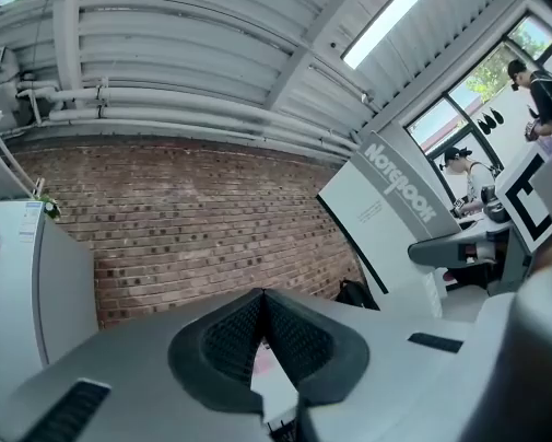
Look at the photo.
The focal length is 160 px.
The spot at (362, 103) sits 193.9 cm from the camera.
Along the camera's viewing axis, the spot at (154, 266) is 85.0 cm out.
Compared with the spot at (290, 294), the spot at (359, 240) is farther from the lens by 13.1 cm.
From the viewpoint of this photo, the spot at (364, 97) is 140.9 cm away.
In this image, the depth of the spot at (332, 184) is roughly 24.5 cm.
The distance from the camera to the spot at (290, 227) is 152.5 cm.
